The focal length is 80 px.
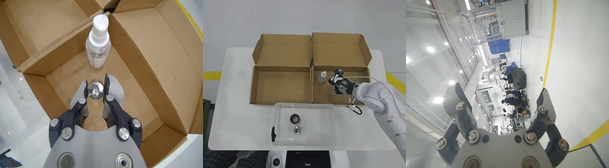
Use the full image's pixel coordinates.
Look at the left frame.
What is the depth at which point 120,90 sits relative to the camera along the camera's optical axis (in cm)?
9.8

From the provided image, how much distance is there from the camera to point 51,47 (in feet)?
0.470

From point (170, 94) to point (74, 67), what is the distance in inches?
9.26

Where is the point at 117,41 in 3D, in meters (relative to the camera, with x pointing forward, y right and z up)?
(0.183, 0.046, 0.097)

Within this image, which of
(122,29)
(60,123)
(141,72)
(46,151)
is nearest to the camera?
(60,123)

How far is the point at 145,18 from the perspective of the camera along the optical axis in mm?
178

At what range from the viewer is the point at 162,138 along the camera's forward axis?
179 mm

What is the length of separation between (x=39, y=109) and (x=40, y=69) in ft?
0.388

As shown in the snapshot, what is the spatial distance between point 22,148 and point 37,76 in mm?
235

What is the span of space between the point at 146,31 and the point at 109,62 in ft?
0.374

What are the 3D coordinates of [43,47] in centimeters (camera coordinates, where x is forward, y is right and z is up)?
(20.8, -15.6, 9.5)

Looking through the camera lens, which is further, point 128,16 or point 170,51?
point 170,51

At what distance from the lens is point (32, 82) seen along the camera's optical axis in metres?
0.152

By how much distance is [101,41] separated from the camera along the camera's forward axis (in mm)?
89

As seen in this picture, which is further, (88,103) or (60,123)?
(88,103)

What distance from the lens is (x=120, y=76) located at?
21.2 cm

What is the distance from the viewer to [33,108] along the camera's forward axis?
0.205 m

